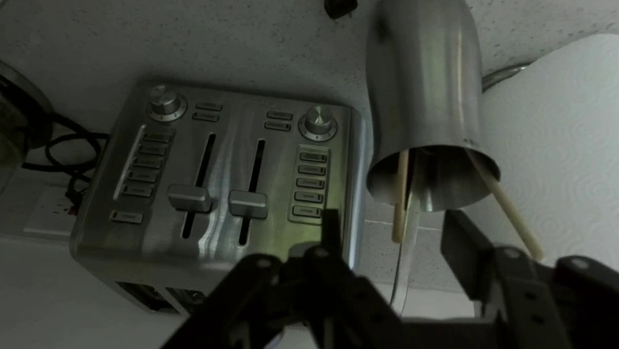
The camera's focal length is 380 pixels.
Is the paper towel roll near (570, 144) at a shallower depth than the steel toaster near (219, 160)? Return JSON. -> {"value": true}
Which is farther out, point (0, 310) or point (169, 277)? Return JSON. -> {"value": "point (0, 310)"}
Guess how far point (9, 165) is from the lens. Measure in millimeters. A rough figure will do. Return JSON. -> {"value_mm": 448}
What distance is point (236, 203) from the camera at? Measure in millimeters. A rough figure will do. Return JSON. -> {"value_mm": 309}
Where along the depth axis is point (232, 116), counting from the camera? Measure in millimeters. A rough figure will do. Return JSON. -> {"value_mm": 365}
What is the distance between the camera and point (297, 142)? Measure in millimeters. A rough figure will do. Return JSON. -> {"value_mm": 358}
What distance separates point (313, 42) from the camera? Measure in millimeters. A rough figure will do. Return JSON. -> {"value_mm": 340}
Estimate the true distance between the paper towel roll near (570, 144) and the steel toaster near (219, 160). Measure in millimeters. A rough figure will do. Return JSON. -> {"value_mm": 285}
